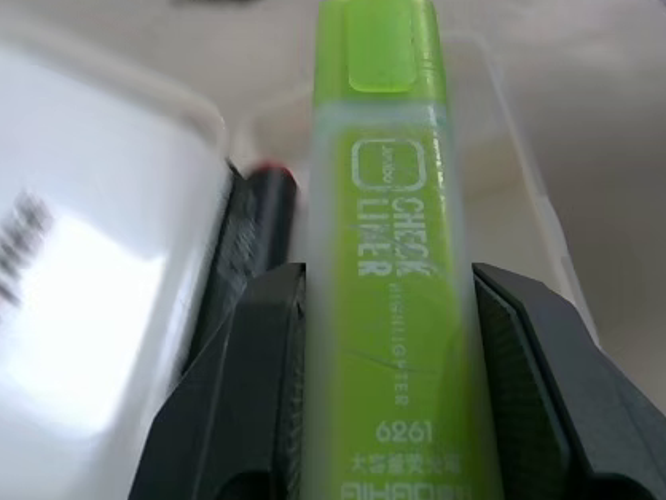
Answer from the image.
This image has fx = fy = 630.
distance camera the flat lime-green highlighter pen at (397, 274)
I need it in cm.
Roughly 8.7 cm.
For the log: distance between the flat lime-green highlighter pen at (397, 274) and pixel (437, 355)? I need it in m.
Roughly 0.013 m.
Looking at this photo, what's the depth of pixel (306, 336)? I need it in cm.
Roughly 8.4 cm.
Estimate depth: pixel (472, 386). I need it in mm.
Roughly 78 mm.
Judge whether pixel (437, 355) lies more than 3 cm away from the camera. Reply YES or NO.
YES.
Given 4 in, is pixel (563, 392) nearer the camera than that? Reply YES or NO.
YES.
